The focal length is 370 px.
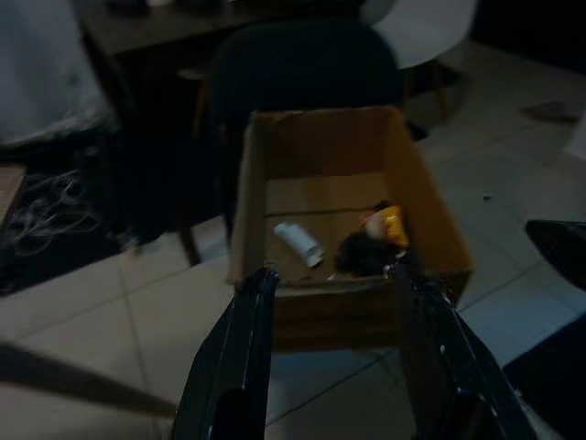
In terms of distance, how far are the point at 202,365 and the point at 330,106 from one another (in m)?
0.770

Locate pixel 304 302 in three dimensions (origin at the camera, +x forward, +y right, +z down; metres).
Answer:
(0.469, 0.007, 0.104)

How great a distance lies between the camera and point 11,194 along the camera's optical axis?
0.380 metres

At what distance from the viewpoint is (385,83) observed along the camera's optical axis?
0.790 meters

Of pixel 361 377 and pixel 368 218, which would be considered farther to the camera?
pixel 361 377

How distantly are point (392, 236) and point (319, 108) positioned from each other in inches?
12.60

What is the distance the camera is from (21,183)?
15.73 inches

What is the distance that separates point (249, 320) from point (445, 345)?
1.62 inches

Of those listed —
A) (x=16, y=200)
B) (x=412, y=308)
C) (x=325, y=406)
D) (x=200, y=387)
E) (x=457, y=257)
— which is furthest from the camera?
(x=325, y=406)

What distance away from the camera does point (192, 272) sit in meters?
1.158

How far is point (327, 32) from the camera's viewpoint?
76.8cm

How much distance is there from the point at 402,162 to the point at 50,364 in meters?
0.673

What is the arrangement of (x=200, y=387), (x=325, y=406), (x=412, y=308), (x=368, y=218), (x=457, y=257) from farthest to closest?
(x=325, y=406)
(x=368, y=218)
(x=457, y=257)
(x=412, y=308)
(x=200, y=387)

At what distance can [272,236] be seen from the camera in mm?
743

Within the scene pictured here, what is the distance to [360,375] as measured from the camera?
3.024 feet

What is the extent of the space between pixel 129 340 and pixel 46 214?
2.207 ft

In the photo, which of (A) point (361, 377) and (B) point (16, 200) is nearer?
(B) point (16, 200)

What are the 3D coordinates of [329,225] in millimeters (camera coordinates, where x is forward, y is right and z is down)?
(756, 62, 12)

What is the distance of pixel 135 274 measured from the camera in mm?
1164

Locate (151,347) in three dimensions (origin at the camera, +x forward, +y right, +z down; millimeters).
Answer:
(986, -391, 339)

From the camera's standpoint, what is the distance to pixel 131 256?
3.998 feet

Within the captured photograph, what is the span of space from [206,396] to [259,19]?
0.938 meters

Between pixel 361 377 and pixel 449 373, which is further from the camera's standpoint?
pixel 361 377
